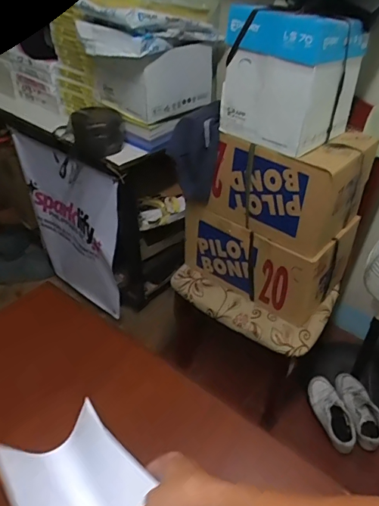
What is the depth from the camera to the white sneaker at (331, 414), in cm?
145.1
